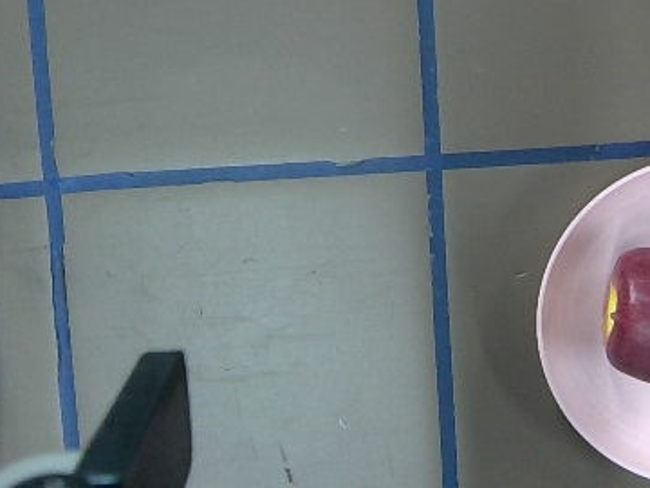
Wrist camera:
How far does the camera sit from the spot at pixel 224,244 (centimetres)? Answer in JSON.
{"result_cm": 53.8}
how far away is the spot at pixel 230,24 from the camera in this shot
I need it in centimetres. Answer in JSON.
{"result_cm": 51.7}
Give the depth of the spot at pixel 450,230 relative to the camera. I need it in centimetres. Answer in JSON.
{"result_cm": 52.5}
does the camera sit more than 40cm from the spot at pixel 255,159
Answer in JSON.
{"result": true}
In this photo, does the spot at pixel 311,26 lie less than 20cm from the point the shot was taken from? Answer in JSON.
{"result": false}
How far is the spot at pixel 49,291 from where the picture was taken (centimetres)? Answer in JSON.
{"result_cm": 55.2}
